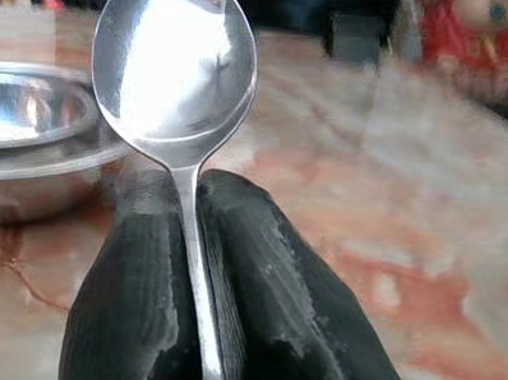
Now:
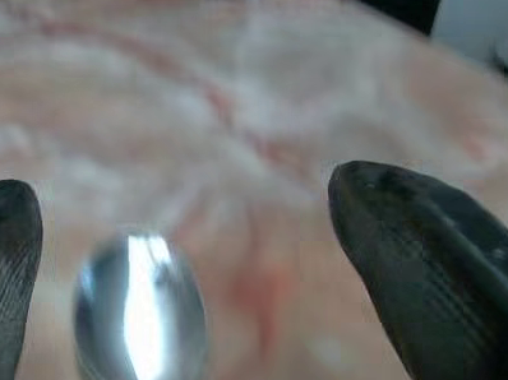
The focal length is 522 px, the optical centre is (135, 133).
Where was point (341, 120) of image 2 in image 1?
[399, 134]
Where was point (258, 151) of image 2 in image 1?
[335, 132]
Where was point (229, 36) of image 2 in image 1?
[340, 85]
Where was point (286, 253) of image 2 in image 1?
[333, 163]
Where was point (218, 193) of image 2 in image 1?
[302, 139]
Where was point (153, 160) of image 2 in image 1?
[267, 120]
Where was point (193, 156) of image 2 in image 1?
[292, 124]
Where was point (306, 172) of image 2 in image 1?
[362, 145]
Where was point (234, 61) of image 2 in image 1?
[337, 96]
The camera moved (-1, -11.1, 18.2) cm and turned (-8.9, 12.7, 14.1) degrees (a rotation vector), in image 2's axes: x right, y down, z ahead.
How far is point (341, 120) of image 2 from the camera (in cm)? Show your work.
Match in image 1: (399, 134)
Lens distortion: small
Corrected for the turn = (399, 134) rotated by (8.9, -12.7, -14.1) degrees = (254, 9)
Parallax in y = 9 - 120 = -111 px
Pixels from centre = 9 - 133 = -124 px
Depth = (focal length * move down - pixels from centre * move ahead) / parallax = (522 * (-11.1) - (-124) * 18.2) / (-111) = (-5794.2 - (-2256.8)) / (-111) = -3537.4 / (-111) = 31.9 cm
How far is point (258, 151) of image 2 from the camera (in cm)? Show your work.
Match in image 1: (335, 132)
Lens distortion: small
Corrected for the turn = (335, 132) rotated by (8.9, -12.7, -14.1) degrees = (198, 20)
Parallax in y = 20 - 151 = -131 px
Pixels from centre = 20 - 133 = -113 px
Depth = (focal length * move down - pixels from centre * move ahead) / parallax = (522 * (-11.1) - (-113) * 18.2) / (-131) = (-5794.2 - (-2056.6)) / (-131) = -3737.6 / (-131) = 28.5 cm
